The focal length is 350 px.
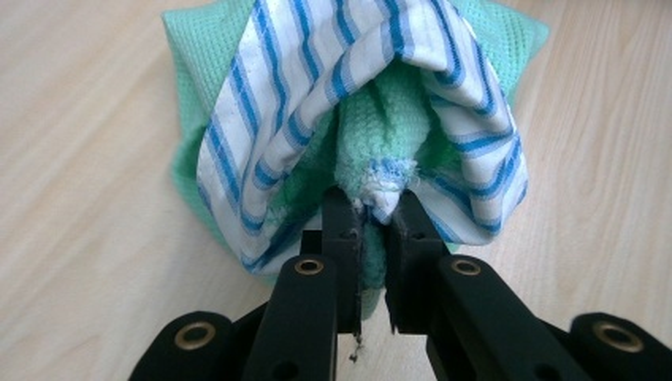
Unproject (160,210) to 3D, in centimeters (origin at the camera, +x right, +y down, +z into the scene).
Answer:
(-7.5, 0.8, 14.6)

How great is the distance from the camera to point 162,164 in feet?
0.499

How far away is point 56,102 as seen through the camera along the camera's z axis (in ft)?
0.512

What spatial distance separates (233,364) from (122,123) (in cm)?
14.1

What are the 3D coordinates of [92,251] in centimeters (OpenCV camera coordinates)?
(-9.8, 2.5, 13.8)

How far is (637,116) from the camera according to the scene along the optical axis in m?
0.189

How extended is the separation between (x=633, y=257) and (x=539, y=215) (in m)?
0.048

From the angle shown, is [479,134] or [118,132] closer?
[479,134]

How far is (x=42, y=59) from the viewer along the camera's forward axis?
162 mm

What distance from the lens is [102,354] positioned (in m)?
0.127

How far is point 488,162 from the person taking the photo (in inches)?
3.39

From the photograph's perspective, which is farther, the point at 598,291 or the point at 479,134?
the point at 598,291

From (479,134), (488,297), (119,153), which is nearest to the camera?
(488,297)

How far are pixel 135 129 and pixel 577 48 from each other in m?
0.244

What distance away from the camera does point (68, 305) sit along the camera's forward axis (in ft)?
0.430

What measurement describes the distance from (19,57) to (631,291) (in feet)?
1.001

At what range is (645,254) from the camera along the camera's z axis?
0.163 metres
